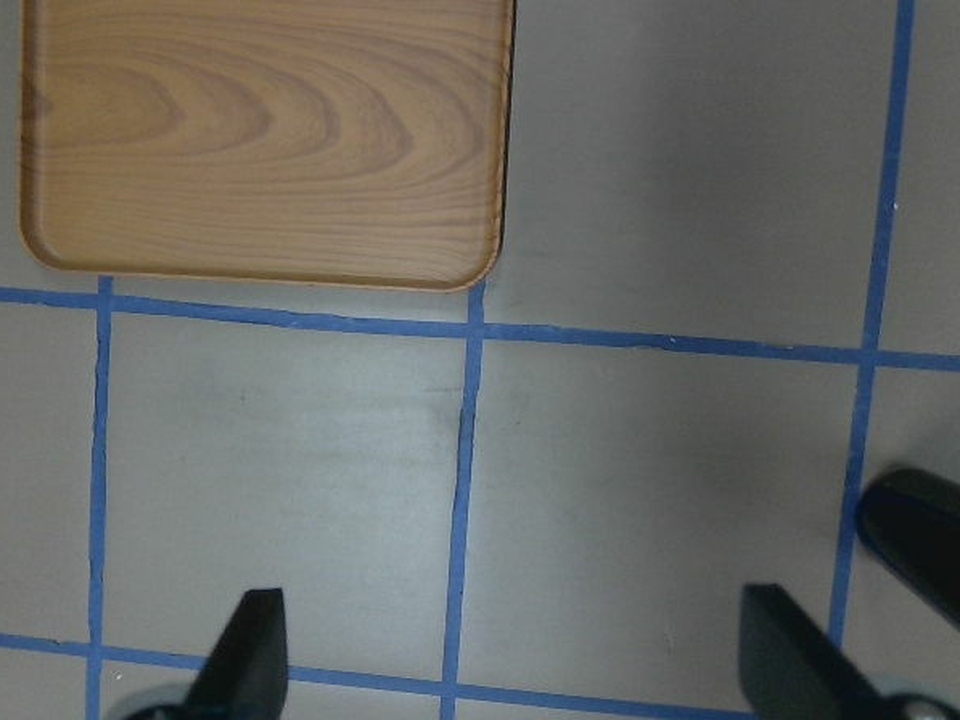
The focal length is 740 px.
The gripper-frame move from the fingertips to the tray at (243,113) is 14.2 cm left, 16.4 cm up and 32.4 cm forward.
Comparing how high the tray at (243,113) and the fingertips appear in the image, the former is higher.
